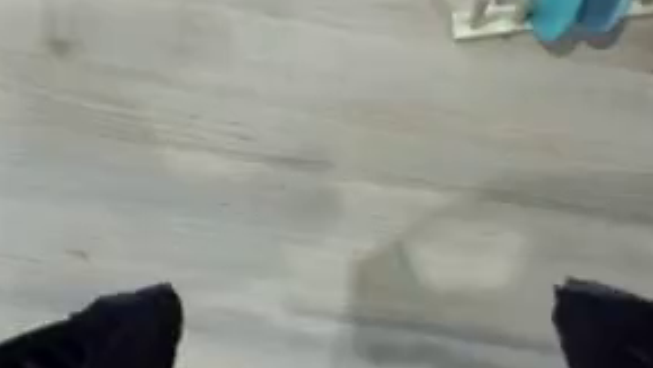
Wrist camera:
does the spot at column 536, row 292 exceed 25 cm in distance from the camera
yes
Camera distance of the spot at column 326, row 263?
51.3 cm
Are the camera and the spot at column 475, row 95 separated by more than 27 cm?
yes
